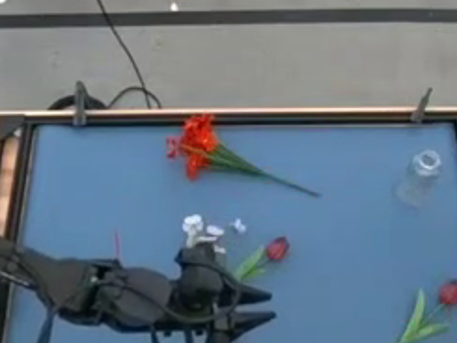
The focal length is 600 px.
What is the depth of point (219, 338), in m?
0.714
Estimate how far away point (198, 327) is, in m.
0.758
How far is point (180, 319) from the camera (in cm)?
74.4
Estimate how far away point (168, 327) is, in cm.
74.8
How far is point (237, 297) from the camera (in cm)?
80.5
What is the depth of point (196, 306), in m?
0.727
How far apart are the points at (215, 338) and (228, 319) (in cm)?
4.0
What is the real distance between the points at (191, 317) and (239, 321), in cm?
6.1
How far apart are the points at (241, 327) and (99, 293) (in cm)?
18.8
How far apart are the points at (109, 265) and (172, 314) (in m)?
0.099
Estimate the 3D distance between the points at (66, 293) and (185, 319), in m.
0.149
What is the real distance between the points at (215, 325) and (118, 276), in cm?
14.1
